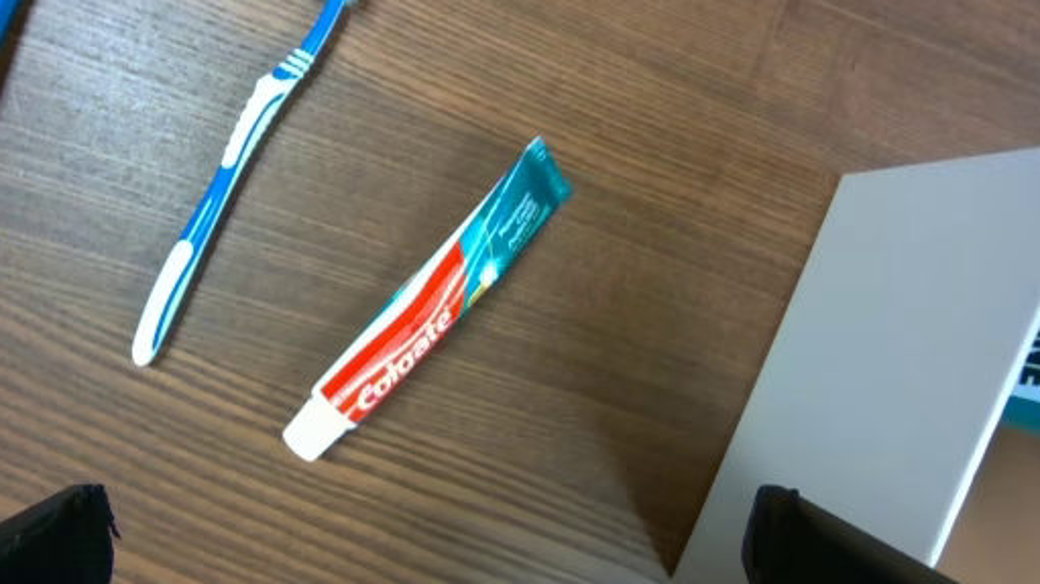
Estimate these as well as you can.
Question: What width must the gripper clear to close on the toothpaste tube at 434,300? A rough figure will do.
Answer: 2 cm

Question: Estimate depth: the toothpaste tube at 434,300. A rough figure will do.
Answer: 24 cm

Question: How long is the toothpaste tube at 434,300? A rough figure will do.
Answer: 14 cm

